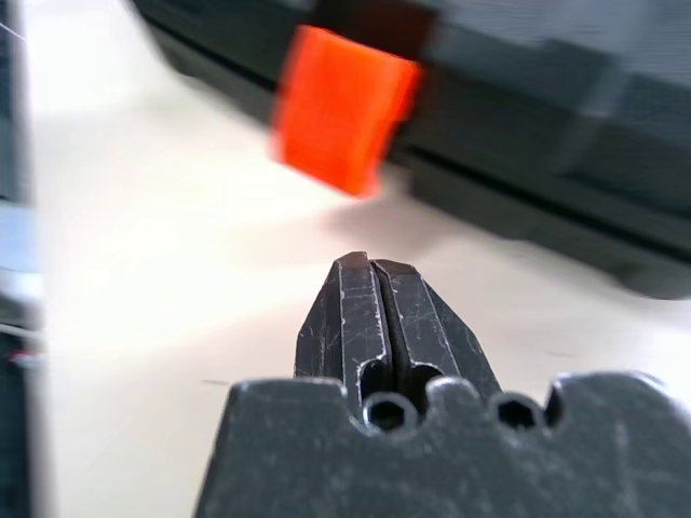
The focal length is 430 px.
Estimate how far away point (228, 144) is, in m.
0.168
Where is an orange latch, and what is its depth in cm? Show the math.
Pixel: (342, 107)
Edge pixels: (314, 178), (363, 44)
Size in pixels = √((363 − 314)² + (178 − 44)²) = 143 px
Real size ≈ 3.4 cm
Depth = focal length × real size ÷ size in pixels = 430 × 3.4 ÷ 143 = 10.2 cm
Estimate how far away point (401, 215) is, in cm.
14.6
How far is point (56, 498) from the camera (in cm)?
11.1
